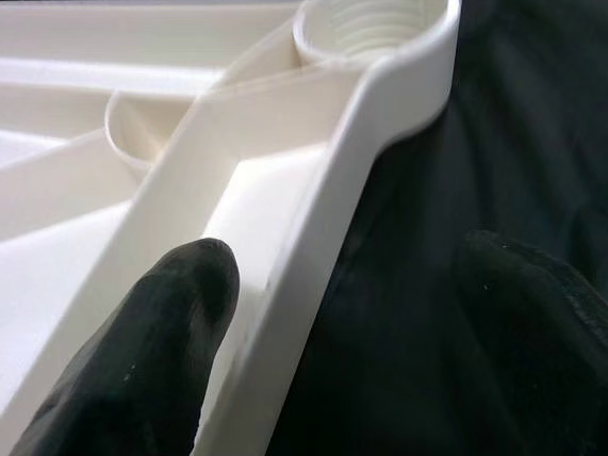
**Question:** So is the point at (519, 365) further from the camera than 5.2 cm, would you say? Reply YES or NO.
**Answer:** YES

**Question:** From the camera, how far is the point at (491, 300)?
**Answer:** 8.0 cm

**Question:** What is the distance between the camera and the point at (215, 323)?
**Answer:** 8.4 cm

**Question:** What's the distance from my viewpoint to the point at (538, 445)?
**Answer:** 6.7 cm

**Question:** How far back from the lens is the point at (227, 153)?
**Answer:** 16.3 cm

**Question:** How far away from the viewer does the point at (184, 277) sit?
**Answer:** 7.5 cm

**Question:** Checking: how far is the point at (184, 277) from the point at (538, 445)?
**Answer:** 6.4 cm

